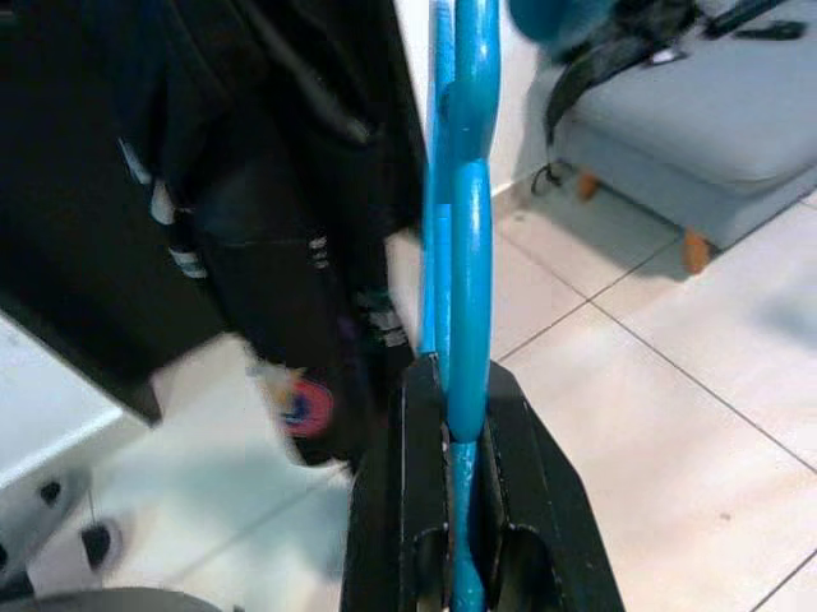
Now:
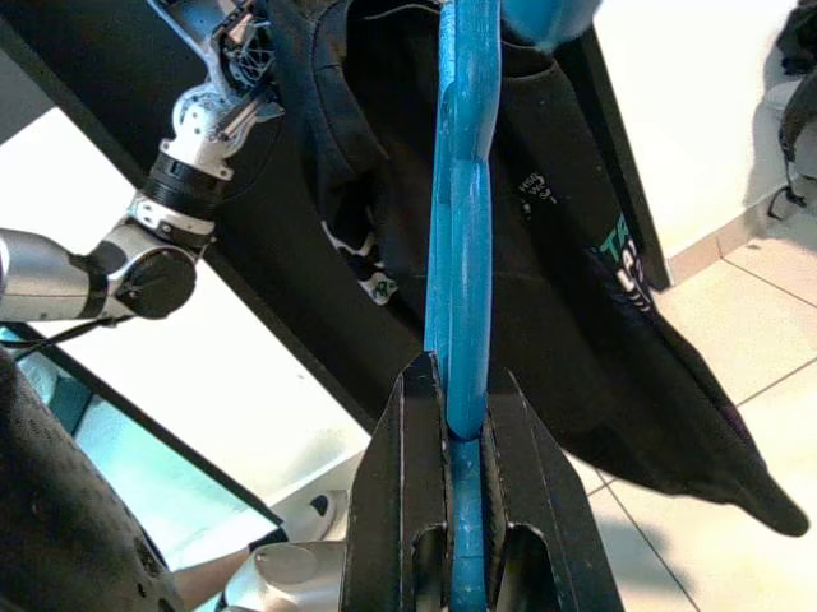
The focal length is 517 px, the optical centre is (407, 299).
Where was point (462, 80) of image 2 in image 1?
moved
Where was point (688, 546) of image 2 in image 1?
hidden
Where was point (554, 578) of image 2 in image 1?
on the gripper
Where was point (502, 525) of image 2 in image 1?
on the gripper
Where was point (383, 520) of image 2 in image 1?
on the gripper
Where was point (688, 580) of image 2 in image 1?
hidden
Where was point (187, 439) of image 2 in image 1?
out of view
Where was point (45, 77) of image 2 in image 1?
out of view
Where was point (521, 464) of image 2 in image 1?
on the gripper
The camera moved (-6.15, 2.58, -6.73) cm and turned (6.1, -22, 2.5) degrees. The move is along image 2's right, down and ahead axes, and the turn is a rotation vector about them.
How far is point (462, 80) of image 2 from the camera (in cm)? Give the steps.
In image 1: it moved, so can't triangulate
Depth ≈ 8.1 cm
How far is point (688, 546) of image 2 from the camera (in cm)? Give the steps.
In image 1: hidden, so can't triangulate
Depth ≈ 85.2 cm
